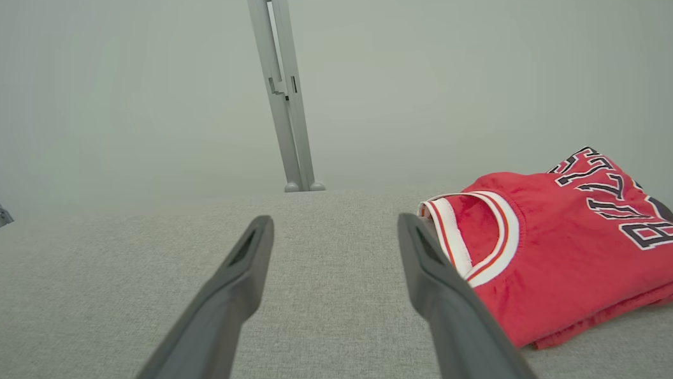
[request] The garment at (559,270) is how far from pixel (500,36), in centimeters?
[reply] It's about 53.2 cm.
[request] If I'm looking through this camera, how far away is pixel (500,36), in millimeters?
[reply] It's about 612 mm away.
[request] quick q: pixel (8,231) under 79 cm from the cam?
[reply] Yes
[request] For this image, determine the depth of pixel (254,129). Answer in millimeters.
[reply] That's 759 mm.
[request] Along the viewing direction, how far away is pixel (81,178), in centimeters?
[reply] The camera is 86.9 cm from pixel (81,178).
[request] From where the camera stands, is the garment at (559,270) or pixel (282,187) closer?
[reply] The garment at (559,270) is the nearer one.
